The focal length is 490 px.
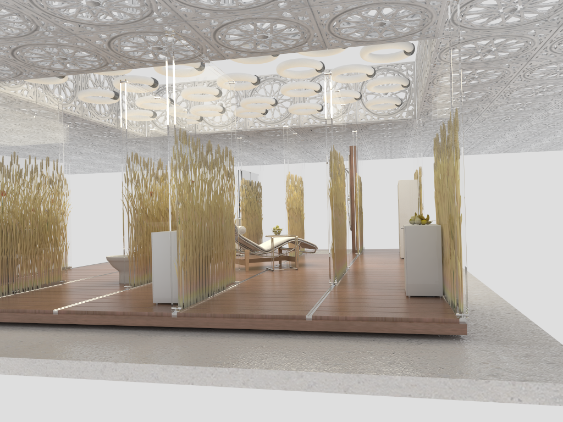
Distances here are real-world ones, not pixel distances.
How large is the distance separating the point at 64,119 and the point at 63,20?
499cm

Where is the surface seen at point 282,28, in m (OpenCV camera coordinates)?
(0.01, -1.89, 5.03)

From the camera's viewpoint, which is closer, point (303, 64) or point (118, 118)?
point (303, 64)

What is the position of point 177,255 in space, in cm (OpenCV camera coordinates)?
(-96, 41, 450)

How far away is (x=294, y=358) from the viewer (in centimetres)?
351

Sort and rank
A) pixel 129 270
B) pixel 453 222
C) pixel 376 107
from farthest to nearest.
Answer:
pixel 376 107
pixel 129 270
pixel 453 222

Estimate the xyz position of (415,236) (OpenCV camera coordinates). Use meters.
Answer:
(1.36, 0.25, 4.95)

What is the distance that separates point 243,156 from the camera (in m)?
10.8

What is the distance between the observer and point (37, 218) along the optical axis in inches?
246

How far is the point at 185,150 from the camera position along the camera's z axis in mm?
4690

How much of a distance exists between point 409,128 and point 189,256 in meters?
7.91

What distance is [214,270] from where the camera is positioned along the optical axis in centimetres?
537

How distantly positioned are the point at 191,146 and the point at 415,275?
260cm

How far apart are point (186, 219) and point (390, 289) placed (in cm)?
242

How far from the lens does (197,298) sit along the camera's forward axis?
193 inches

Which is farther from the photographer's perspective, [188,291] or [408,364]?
[188,291]

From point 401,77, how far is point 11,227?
6.13 m

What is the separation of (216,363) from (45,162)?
4.33 metres

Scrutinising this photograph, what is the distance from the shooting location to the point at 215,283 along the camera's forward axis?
212 inches

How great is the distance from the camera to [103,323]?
4.57 meters

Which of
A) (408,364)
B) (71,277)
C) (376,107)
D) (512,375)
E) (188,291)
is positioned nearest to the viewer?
(512,375)

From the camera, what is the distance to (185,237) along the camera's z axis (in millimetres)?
4650

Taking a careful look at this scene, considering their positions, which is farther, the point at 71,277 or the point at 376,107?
the point at 376,107
